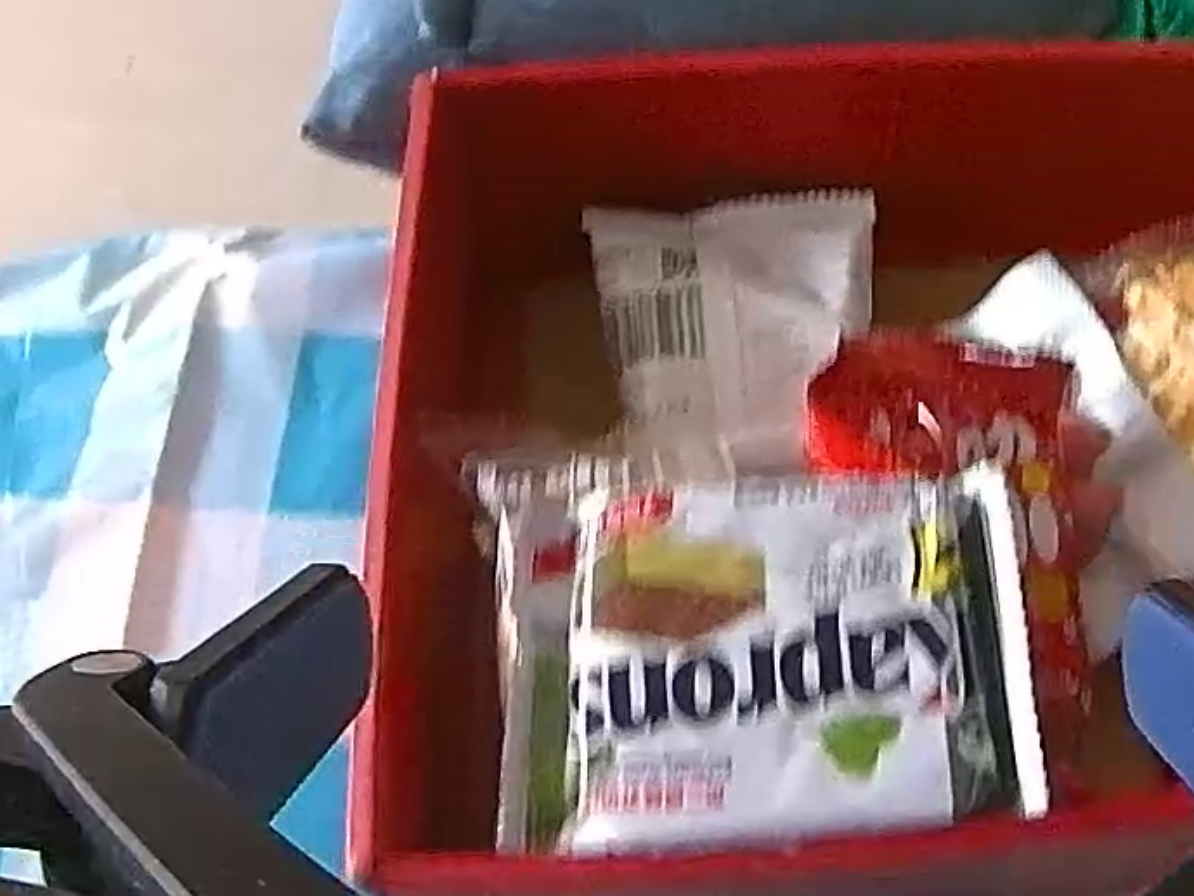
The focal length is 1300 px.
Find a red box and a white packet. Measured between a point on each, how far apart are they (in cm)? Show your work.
Red box: at (985, 155), depth ≈ 31.9 cm
White packet: at (725, 304), depth ≈ 30.0 cm
Difference in the image plane ≈ 7.4 cm
Depth difference = 31.9 - 30.0 = 1.9 cm
Total distance = √(difference in the image plane² + depth difference²) = √(7.4² + 1.9²) = 7.6 cm
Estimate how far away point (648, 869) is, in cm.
18.5
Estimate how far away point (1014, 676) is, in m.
0.198
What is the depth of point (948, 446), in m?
0.239
